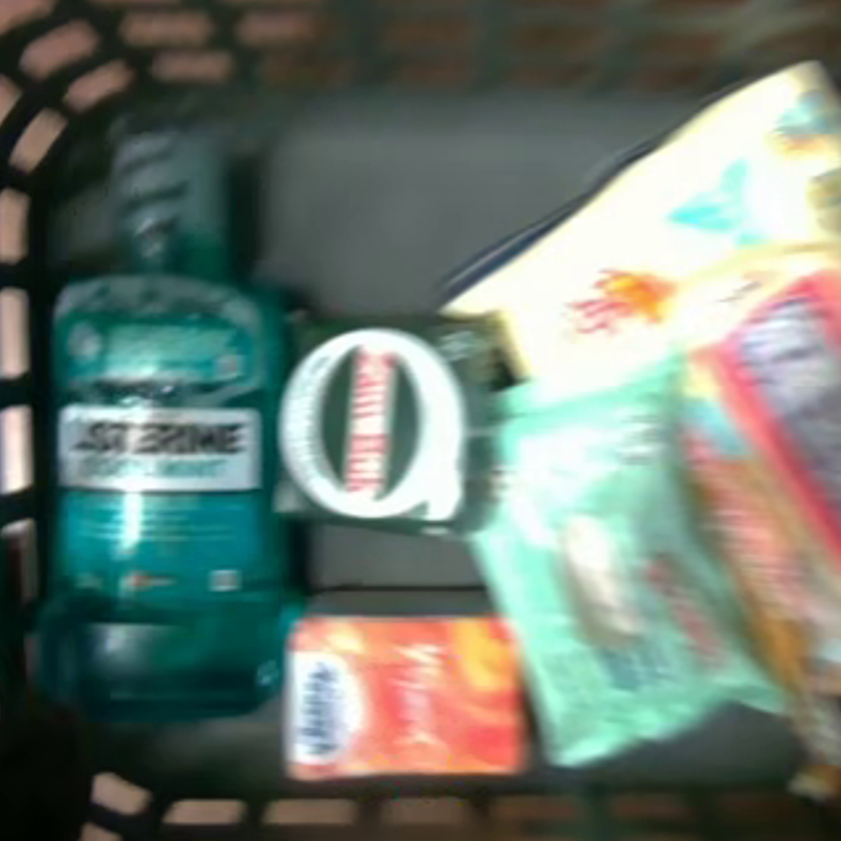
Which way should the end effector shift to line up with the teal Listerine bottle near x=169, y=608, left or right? The teal Listerine bottle near x=169, y=608? left.
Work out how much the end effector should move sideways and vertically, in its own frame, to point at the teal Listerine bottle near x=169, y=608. It's 3.8 in to the left and 3.4 in down.
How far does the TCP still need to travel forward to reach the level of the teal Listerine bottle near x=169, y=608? 5.4 in or so.
